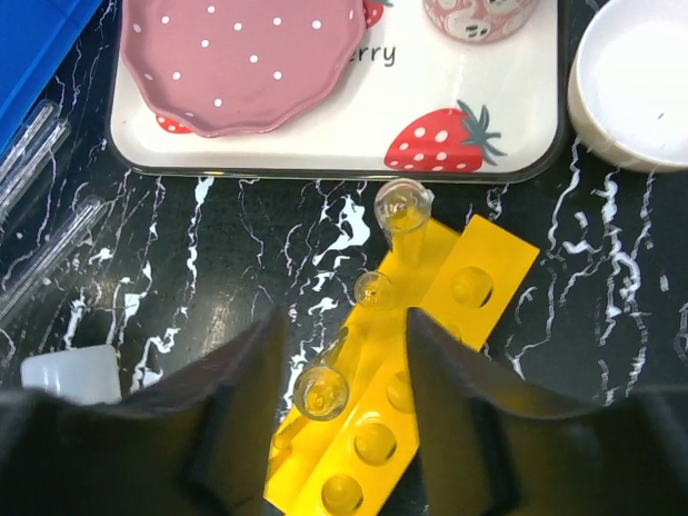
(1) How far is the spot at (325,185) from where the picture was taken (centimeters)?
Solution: 33.7 centimeters
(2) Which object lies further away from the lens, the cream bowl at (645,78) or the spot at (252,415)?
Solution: the cream bowl at (645,78)
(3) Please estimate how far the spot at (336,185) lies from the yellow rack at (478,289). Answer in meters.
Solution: 0.152 meters
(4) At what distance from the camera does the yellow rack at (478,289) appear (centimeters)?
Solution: 22.6 centimeters
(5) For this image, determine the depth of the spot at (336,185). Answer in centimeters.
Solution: 33.6 centimeters
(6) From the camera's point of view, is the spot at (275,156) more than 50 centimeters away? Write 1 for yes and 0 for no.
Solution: 0
